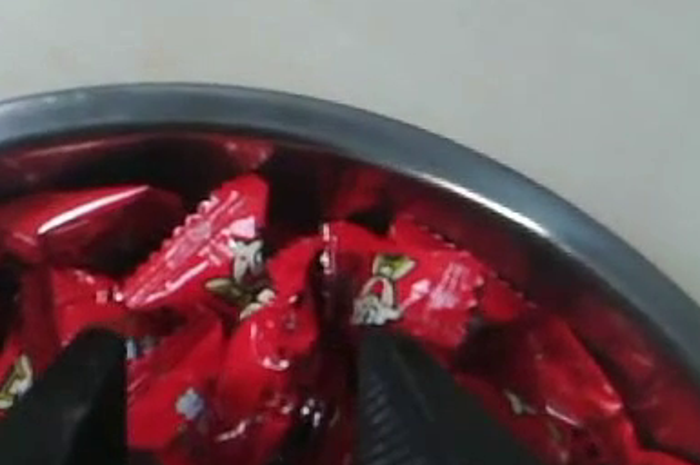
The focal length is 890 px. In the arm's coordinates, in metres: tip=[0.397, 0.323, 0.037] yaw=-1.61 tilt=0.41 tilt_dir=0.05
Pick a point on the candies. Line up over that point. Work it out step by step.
Candies: pixel (224, 282)
Spot straight below the gripper: (247, 356)
Error right in the picture ~ -0.004 m
Error up in the picture ~ 0.012 m
Picture right, in the arm's axes = (cos(yaw), sin(yaw)) = (cos(-1.61), sin(-1.61)) = (-0.039, -0.999)
Picture up, in the arm's axes = (-sin(yaw), cos(yaw)) = (0.999, -0.039)
Move = error right * picture right + error up * picture up = -0.004 * (-0.039, -0.999) + 0.012 * (0.999, -0.039) = (0.012, 0.004) m
New position = tip + move = (0.397, 0.323) + (0.012, 0.004) = (0.409, 0.327) m
Length of the move = sqrt(0.012**2 + 0.004**2) = 0.013 m
Lined up already (within 0.02 m)? 0.013 < 0.02, so yes
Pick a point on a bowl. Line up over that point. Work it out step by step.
Bowl: pixel (217, 102)
Spot straight below the gripper: (247, 356)
Error right in the picture ~ -0.006 m
Error up in the picture ~ 0.042 m
Picture right, in the arm's axes = (cos(yaw), sin(yaw)) = (cos(-1.61), sin(-1.61)) = (-0.039, -0.999)
Picture up, in the arm's axes = (-sin(yaw), cos(yaw)) = (0.999, -0.039)
Move = error right * picture right + error up * picture up = -0.006 * (-0.039, -0.999) + 0.042 * (0.999, -0.039) = (0.042, 0.004) m
New position = tip + move = (0.397, 0.323) + (0.042, 0.004) = (0.439, 0.327) m
Length of the move = sqrt(0.042**2 + 0.004**2) = 0.042 m
Lined up already (within 0.02 m)? 0.042 >= 0.02, so no
